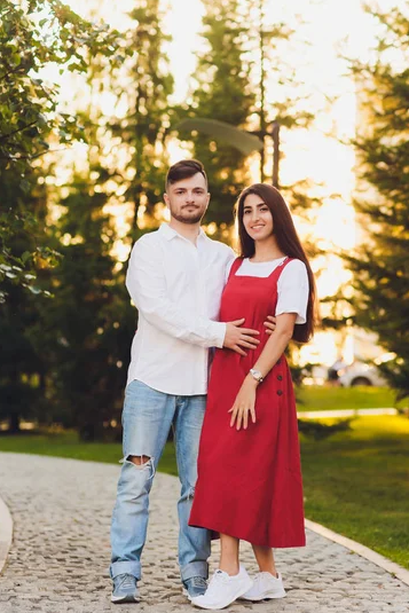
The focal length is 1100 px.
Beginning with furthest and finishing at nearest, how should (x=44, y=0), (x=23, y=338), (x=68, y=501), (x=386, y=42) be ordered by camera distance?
(x=23, y=338), (x=386, y=42), (x=68, y=501), (x=44, y=0)

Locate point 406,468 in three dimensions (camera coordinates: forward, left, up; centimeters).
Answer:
(1503, -276, -221)

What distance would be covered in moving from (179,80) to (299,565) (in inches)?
742

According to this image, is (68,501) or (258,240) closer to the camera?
(258,240)

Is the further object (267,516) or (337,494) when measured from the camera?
(337,494)

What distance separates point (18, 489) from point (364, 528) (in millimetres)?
4163

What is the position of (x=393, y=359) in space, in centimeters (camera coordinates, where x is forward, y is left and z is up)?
(1653, -284, -79)

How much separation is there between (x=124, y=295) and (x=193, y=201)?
57.8ft

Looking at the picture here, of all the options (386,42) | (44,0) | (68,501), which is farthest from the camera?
(386,42)

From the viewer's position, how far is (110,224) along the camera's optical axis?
24.9 m

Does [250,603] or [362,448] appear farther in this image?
[362,448]

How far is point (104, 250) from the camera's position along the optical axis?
2449cm

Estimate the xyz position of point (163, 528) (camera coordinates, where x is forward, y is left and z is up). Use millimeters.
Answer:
(8637, 324, -1745)

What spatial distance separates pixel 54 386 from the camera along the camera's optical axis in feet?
83.3

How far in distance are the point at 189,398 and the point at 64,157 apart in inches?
891

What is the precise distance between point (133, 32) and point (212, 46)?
4.47 metres

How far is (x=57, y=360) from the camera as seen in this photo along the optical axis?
81.6 ft

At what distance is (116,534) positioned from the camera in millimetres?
5731

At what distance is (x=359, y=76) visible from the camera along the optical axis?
1575cm

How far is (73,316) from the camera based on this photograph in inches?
965

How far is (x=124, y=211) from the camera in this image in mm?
24810

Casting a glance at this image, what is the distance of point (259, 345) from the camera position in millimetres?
5617

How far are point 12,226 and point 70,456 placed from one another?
11.4 meters
